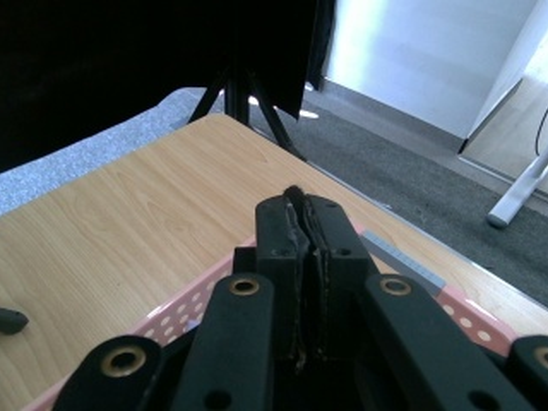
- distance camera to pixel column 535, row 134: 5.7 ft
- true distance pixel column 0, row 154 to pixel column 535, row 134: 7.1 ft
- pixel column 321, row 24 z-depth: 5.5 ft
- line length pixel column 321, row 24 to pixel column 256, row 79: 1.6 ft
- 3D dist pixel column 362, row 208 to pixel column 108, row 139: 4.4 ft
- measured depth of pixel column 256, row 79: 4.7 ft
- pixel column 362, row 208 depth estimate: 1.6 ft
